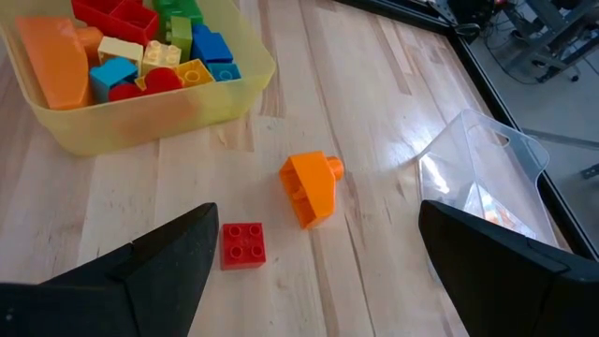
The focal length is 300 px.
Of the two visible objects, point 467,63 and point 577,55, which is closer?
point 467,63

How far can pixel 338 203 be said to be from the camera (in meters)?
0.31

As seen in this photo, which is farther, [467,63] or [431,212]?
[467,63]

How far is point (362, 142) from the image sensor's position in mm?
374

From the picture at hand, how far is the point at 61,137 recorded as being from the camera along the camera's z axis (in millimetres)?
212

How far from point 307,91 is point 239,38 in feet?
0.36

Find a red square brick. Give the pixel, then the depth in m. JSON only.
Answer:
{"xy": [242, 245], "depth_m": 0.234}

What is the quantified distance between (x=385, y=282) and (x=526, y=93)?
11.820 feet

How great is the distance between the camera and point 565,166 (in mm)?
2568

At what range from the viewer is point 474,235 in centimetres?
8.0

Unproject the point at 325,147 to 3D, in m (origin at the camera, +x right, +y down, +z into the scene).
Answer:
(0.030, -0.022, 0.346)

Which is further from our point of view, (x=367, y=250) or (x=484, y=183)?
(x=484, y=183)

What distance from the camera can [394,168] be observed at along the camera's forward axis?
1.219 feet

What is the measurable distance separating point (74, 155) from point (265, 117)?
176 millimetres

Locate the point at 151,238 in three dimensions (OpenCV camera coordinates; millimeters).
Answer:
(-37, 18, 78)

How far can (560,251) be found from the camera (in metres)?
0.07

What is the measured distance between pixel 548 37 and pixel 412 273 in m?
3.58

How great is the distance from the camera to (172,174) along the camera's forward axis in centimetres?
26.2
